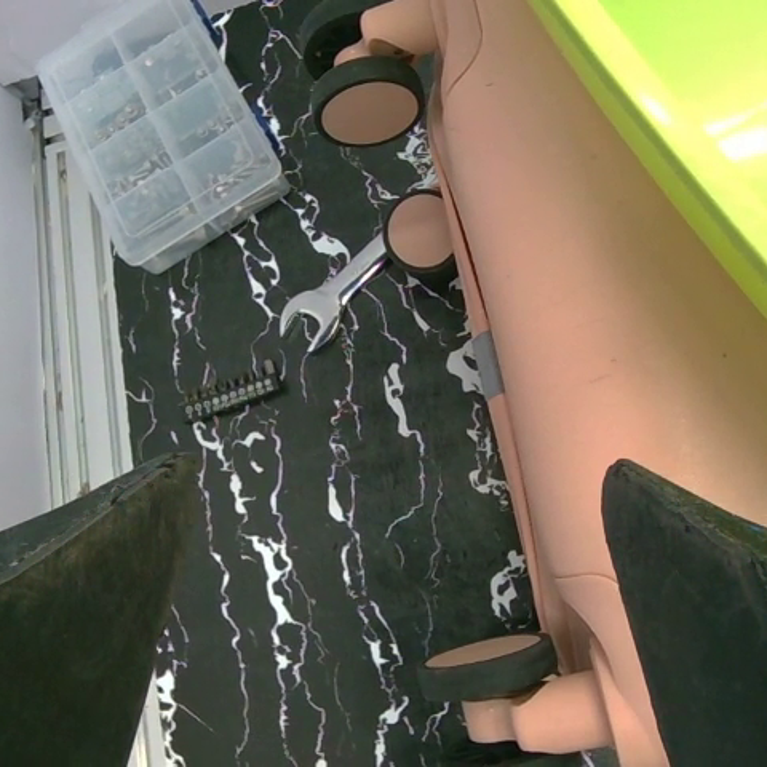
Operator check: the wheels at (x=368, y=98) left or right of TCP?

left

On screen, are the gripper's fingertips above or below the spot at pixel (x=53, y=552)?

above

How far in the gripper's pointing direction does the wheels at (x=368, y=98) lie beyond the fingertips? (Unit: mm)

223

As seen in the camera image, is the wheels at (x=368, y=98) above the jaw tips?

yes

